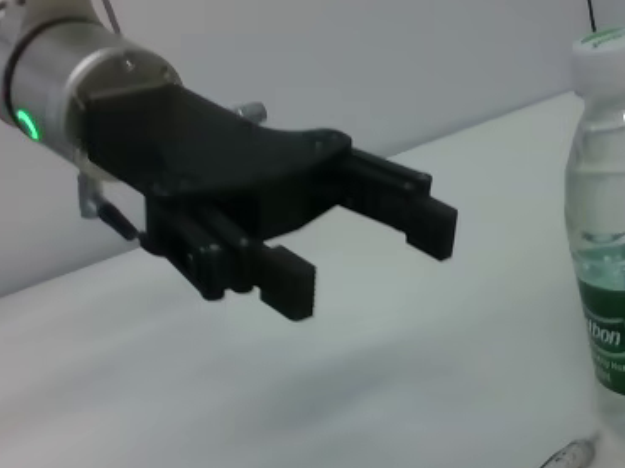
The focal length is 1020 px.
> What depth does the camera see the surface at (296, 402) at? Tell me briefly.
Looks like 56.7 centimetres.
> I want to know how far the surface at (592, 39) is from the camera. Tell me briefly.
39.5 centimetres, roughly.
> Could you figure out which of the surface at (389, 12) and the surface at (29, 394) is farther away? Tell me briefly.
It would be the surface at (389, 12).
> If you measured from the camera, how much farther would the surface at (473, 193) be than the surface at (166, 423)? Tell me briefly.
19.6 centimetres.
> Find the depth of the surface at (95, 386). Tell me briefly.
About 65.7 centimetres from the camera.
